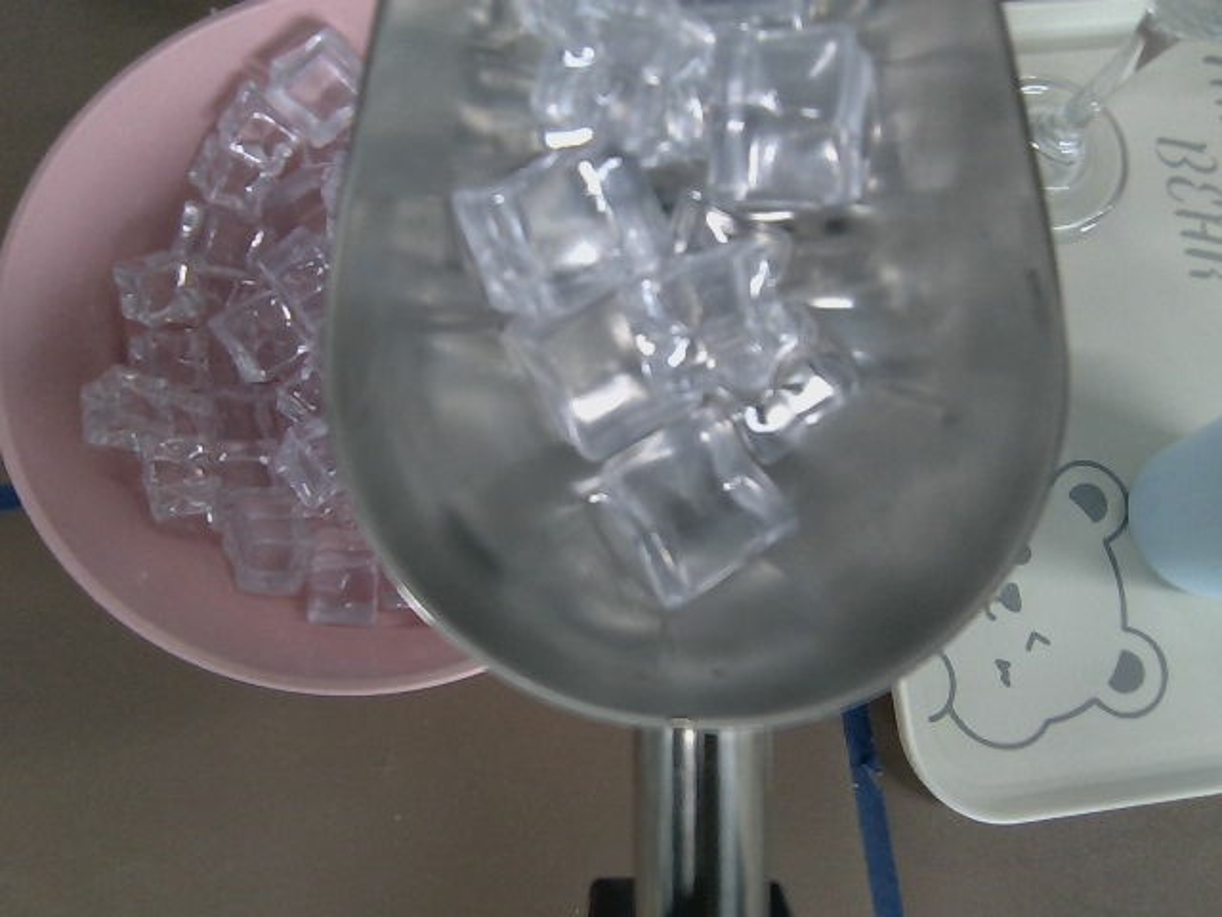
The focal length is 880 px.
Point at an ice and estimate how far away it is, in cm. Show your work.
Location: (684, 505)
Edges: (616, 554), (751, 460)
Size in pixels = √((751 − 616)² + (554 − 460)²) = 165 px
Actual size ≈ 2.6 cm
Depth = focal length × actual size ÷ size in pixels = 880 × 2.6 ÷ 165 = 13.9 cm
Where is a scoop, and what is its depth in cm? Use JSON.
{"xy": [913, 491], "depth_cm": 13.5}
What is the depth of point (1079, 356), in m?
0.339
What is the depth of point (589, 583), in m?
0.128
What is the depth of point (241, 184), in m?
0.269
